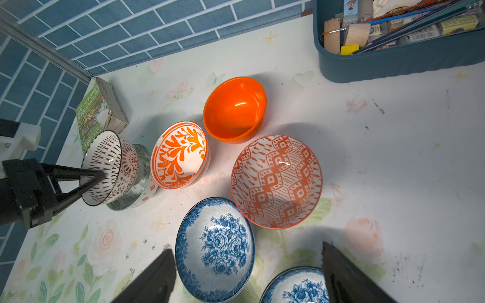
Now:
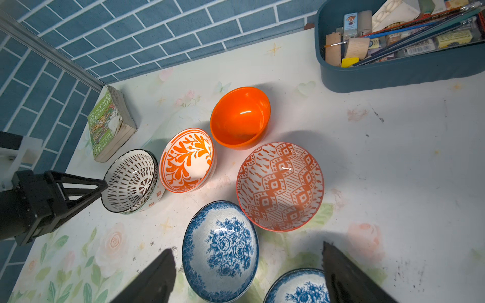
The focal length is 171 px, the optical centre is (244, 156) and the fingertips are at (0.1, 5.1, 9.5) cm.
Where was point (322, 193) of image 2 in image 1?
[321, 188]
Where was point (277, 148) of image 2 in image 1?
[273, 141]
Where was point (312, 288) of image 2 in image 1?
[310, 285]
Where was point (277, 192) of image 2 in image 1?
[273, 187]
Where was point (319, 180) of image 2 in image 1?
[317, 175]
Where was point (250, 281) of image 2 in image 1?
[246, 279]
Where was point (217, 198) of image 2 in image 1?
[211, 194]
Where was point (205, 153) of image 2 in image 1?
[198, 147]
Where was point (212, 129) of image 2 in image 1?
[205, 122]
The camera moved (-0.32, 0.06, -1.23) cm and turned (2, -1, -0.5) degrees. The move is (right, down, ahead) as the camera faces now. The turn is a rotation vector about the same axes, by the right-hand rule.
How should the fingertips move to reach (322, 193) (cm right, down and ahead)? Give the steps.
Match in image 1: (321, 188)
Lens distortion: small
Corrected for the turn = (321, 188) rotated by (-2, 1, 0.5) degrees = (325, 195)
Shift in x = 325 - 322 = 3 px, too small to triangulate
Estimated depth ≈ 21.2 cm
Right of the camera ≈ 9.7 cm
Down from the camera ≈ 4.3 cm
From the fingertips = (right, down, depth) - fingertips = (9.7, 4.3, 21.2) - (0.1, 5.1, 9.5) = (9.6, -0.8, 11.7) cm
Is that point where the fingertips would close? no
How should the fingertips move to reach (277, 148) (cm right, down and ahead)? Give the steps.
Match in image 1: (273, 141)
Lens distortion: small
Corrected for the turn = (273, 141) rotated by (-2, 1, 0.5) degrees = (276, 147)
Shift in x = 276 - 277 = -1 px, too small to triangulate
Estimated depth ≈ 26.1 cm
Right of the camera = (x - centre x) * depth / focal length = (277 - 244) * 26.1 / 171 = 5.0 cm
Down from the camera = (y - centre y) * depth / focal length = (148 - 156) * 26.1 / 171 = -1.2 cm
From the fingertips = (right, down, depth) - fingertips = (5.0, -1.2, 26.1) - (0.1, 5.1, 9.5) = (4.9, -6.3, 16.6) cm
Is that point where the fingertips would close? no
